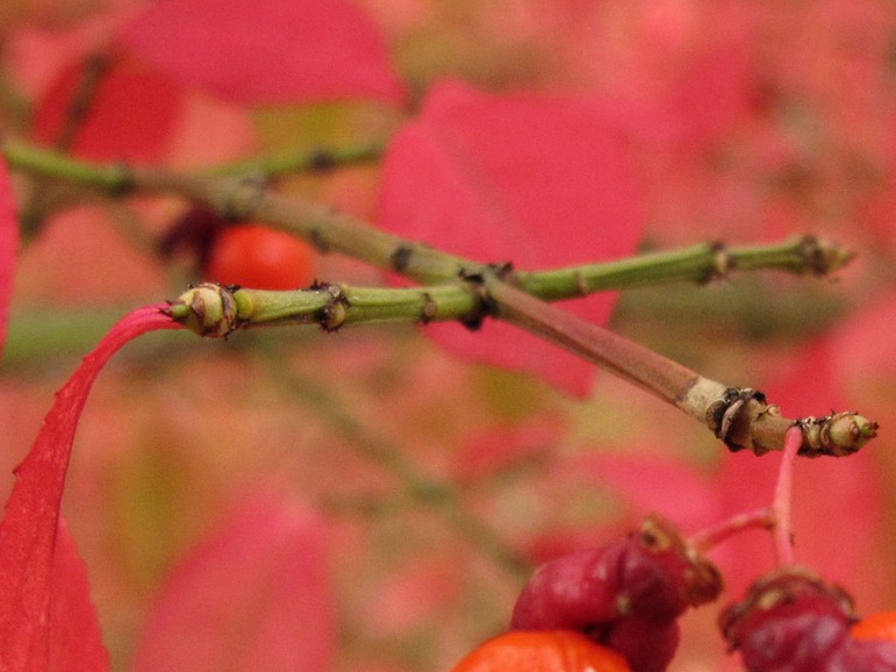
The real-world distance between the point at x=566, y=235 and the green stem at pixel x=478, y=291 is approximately 16mm.
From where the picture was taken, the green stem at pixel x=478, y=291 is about 56mm away.
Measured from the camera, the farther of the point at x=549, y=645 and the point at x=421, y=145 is the point at x=421, y=145.
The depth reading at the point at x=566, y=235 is 71mm.
